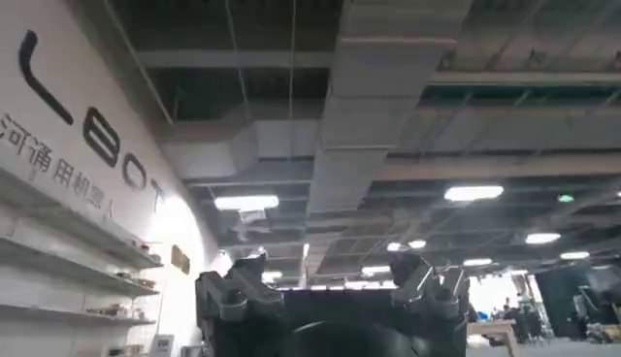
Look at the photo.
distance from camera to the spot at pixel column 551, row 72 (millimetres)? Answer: About 3770 mm.
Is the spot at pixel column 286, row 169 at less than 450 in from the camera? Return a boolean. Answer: True
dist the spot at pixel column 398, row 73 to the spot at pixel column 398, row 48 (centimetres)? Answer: About 29.3 cm.
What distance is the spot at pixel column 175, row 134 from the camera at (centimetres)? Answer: About 391.7 cm.
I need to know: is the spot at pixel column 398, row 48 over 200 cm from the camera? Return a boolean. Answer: True
